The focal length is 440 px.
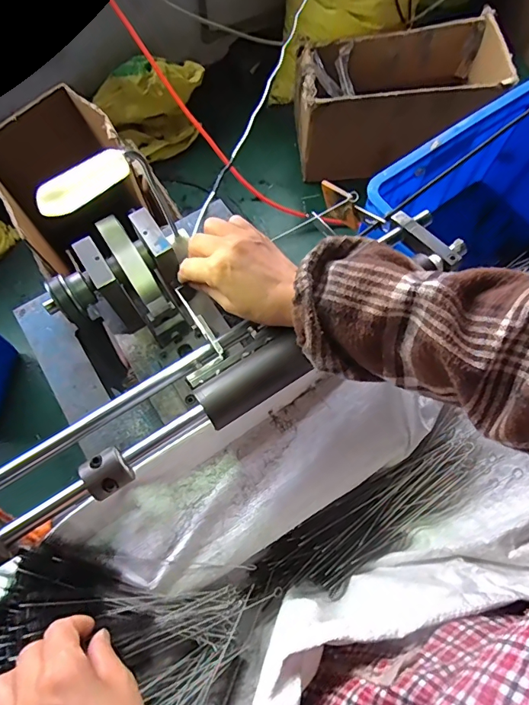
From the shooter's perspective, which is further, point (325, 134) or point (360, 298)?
point (325, 134)

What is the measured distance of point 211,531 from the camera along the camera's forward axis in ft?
1.529

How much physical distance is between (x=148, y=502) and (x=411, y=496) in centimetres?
28.6

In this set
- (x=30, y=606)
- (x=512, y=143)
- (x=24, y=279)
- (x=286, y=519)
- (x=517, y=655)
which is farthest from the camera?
(x=24, y=279)

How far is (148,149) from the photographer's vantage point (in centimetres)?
137.0

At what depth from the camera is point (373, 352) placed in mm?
371

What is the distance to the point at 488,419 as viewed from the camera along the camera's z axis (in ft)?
1.098

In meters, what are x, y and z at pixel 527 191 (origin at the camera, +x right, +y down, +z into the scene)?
(0.536, -0.329, 0.907)

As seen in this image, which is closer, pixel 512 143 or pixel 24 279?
pixel 512 143

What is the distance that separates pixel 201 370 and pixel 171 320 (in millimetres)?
92

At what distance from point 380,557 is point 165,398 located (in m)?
0.292

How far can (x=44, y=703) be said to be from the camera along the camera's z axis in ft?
0.876

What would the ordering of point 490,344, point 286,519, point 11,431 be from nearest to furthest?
point 490,344
point 286,519
point 11,431

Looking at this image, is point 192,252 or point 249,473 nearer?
point 192,252

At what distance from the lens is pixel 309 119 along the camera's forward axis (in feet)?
3.776

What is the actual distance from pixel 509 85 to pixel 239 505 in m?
1.200

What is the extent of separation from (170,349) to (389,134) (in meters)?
0.970

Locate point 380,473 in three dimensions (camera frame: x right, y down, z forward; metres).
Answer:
(0.132, 0.138, 0.505)

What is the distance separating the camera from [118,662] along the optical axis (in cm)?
31.9

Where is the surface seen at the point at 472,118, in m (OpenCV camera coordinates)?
(0.347, -0.390, 0.739)

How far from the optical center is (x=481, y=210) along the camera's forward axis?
3.034 ft

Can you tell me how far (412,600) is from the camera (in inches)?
15.45

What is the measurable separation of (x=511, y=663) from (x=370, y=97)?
118.5 cm
